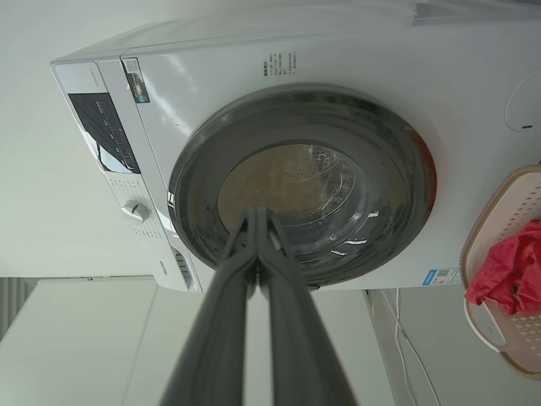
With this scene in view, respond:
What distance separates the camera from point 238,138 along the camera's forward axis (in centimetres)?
42.5

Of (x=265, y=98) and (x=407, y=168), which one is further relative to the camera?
(x=407, y=168)

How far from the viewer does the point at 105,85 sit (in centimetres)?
40.5

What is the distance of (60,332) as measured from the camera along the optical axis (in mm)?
1442

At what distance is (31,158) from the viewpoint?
1.145m

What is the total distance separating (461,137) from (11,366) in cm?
205.4

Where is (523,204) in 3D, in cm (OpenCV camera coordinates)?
(42.0, 0.2, 47.4)

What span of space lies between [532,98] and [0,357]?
224.2 cm

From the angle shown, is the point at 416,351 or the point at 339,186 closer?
the point at 339,186

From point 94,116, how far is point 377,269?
68.4 cm

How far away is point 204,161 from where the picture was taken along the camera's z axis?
1.462ft

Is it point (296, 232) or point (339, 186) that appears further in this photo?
point (296, 232)

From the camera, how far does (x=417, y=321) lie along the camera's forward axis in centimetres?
110.7

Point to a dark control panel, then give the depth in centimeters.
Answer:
(103, 136), 46.6 centimeters

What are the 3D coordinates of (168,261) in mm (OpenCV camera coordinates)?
(-255, 146, 678)

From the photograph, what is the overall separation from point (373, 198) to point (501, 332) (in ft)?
1.044

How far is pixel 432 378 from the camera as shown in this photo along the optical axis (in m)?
1.013

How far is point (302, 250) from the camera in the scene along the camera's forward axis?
0.668 m

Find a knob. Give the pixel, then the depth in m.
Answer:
(136, 210), 0.562 m
